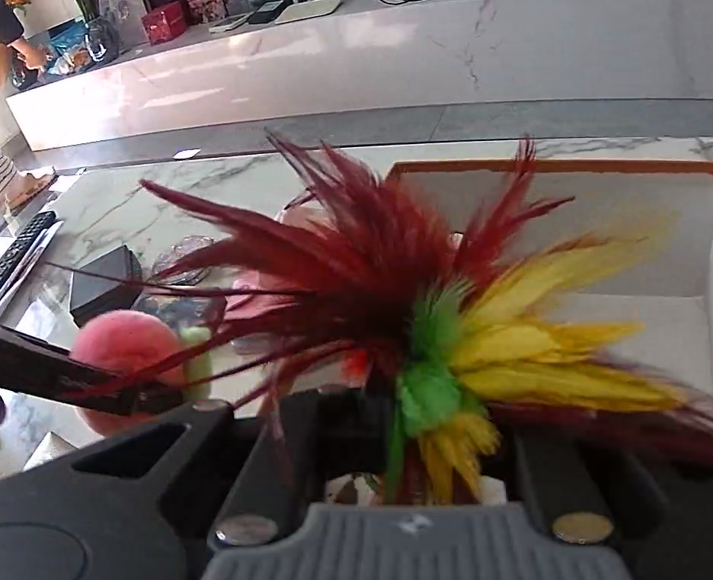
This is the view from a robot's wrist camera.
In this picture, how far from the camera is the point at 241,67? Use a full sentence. The point at 241,67 has a depth from the camera of 1.69m.
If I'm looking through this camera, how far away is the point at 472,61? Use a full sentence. The point at 472,61 appears at a camera distance of 1.41m.
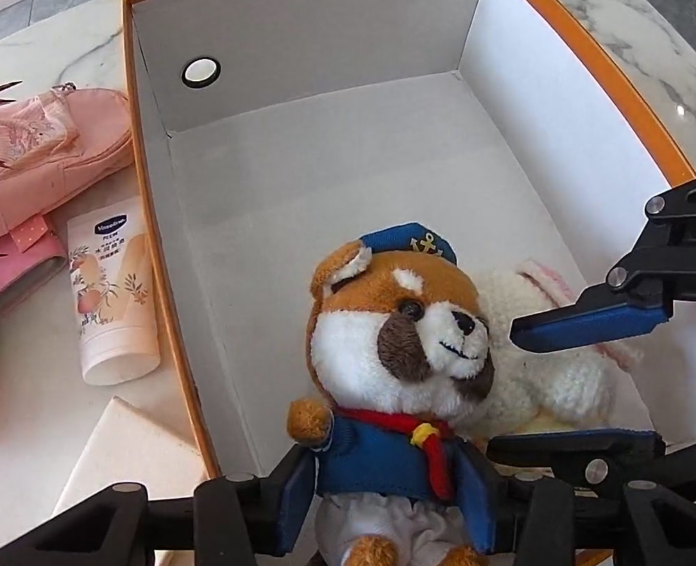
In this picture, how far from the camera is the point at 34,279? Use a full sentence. The point at 34,279 has a depth from the camera of 0.25m.
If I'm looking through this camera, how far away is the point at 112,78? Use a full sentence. The point at 112,78 appears at a camera distance of 0.33m.
